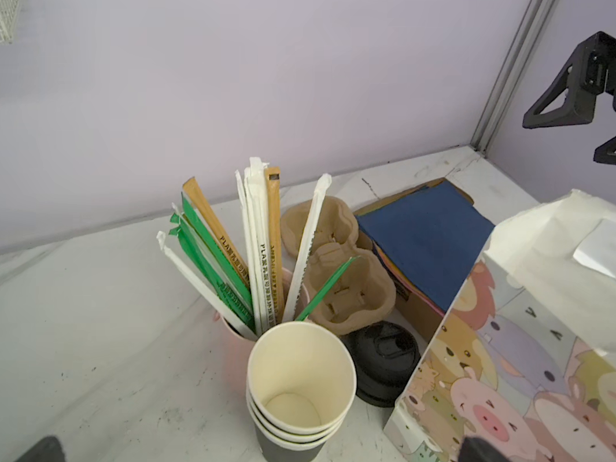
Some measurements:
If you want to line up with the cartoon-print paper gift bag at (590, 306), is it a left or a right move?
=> Right
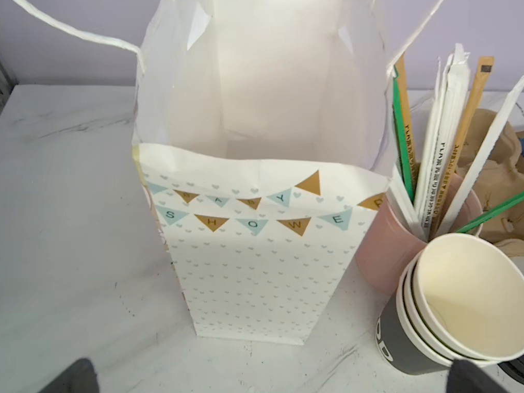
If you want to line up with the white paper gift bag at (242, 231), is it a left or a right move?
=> Left
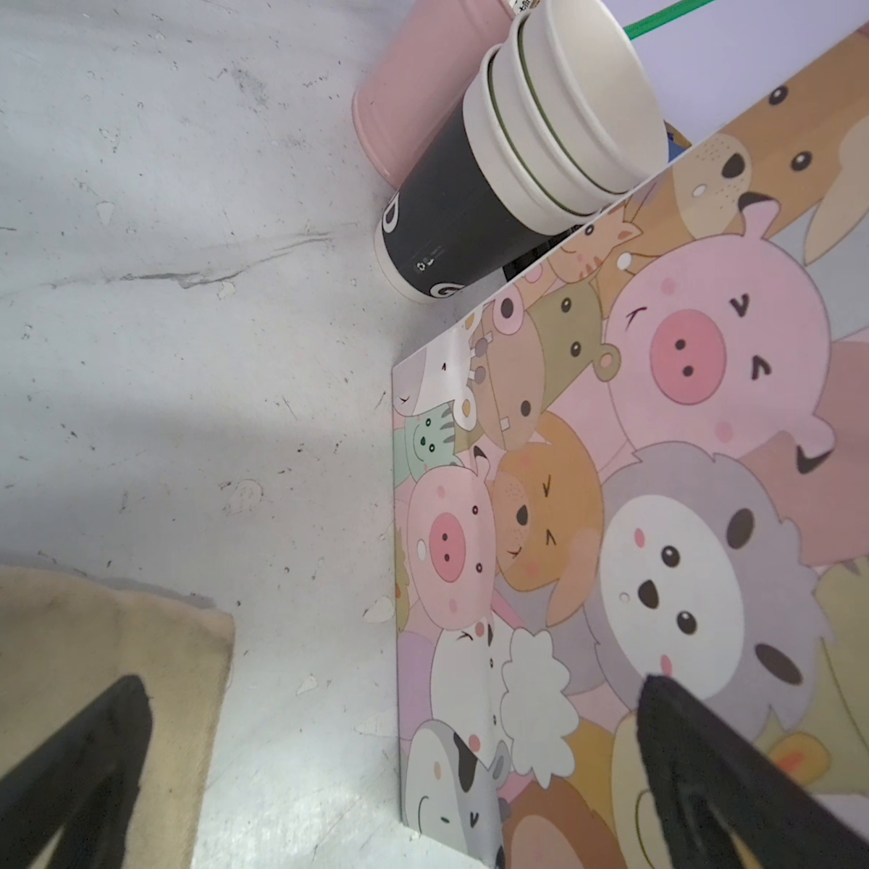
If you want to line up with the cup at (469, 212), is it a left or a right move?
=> Right
